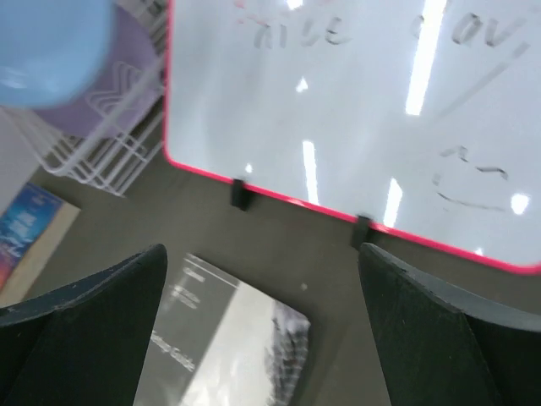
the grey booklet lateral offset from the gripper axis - Left 1.4 inches.
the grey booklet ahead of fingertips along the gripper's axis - 0.9 inches.
